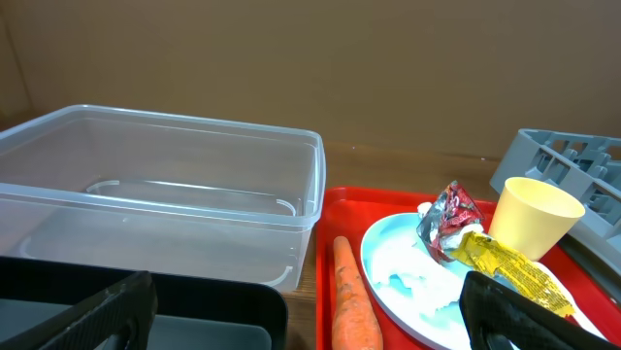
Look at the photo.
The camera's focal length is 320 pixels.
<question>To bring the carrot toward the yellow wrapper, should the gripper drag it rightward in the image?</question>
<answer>yes</answer>
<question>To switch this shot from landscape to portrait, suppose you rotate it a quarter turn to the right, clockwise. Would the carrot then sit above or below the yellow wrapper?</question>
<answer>above</answer>
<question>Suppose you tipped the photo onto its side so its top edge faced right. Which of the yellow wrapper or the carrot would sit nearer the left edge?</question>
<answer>the carrot</answer>
